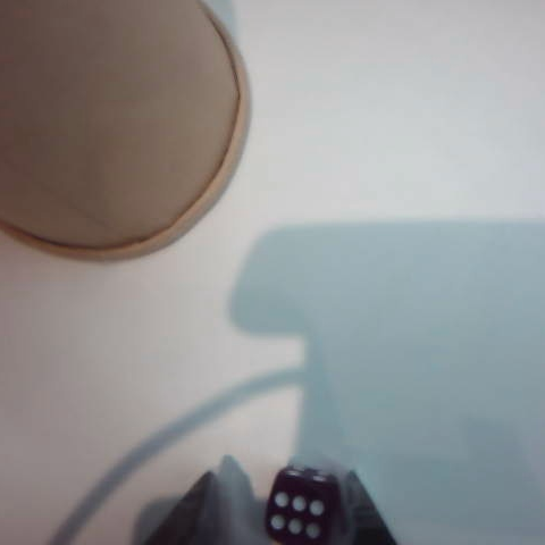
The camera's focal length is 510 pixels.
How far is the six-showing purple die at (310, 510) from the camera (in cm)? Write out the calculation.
True size ≈ 1.3 cm
Opposite edges: (269, 498), (334, 517)
Apparent size = √((334 - 269)² + (517 - 498)²) = 68 px
Distance = focal length × true size / apparent size = 510 × 1.3 / 68 = 9.8 cm
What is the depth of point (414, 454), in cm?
10.8
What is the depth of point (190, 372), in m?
0.117
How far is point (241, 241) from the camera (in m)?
0.121
